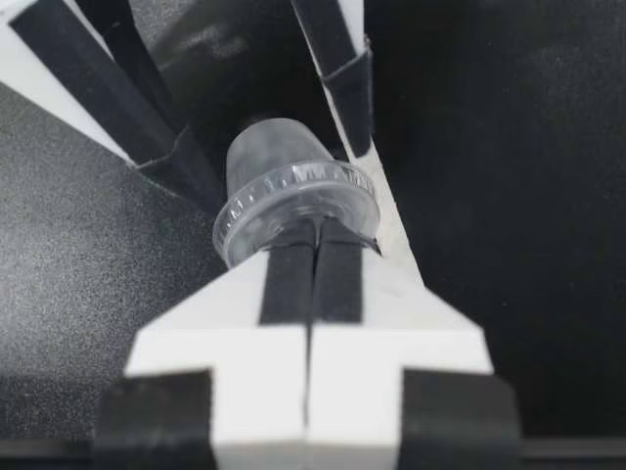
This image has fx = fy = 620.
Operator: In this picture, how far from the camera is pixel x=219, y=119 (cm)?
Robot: Roughly 21.2 cm.
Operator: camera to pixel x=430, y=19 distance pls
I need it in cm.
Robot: Roughly 19.5 cm.
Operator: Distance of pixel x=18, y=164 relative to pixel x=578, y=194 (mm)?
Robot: Roughly 198 mm.
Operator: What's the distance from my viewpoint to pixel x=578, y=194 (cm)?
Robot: Roughly 17.4 cm.
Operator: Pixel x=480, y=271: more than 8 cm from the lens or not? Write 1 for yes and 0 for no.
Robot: 1
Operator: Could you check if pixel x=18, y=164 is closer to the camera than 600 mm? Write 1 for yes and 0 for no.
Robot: 1
